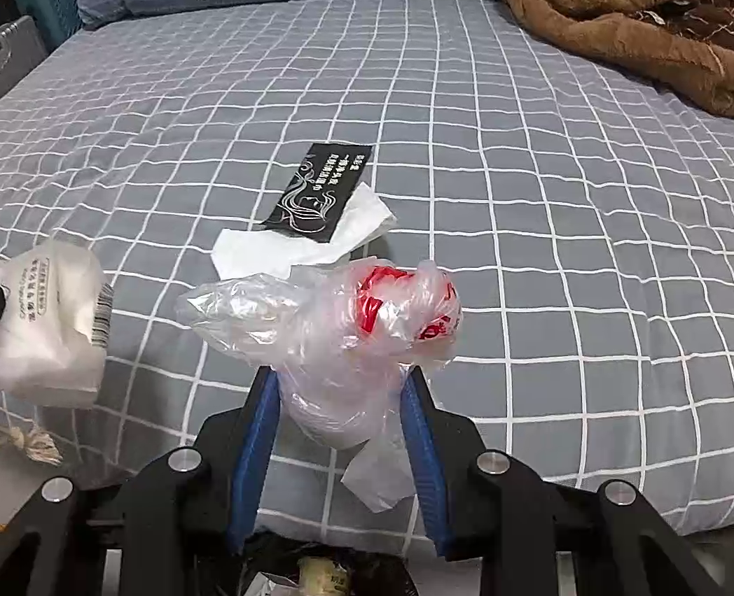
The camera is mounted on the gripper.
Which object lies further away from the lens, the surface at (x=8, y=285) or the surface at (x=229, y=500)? surface at (x=8, y=285)
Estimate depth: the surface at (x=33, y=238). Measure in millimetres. 344
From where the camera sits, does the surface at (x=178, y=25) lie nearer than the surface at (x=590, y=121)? no
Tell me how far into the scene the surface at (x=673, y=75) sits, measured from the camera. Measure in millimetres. 447
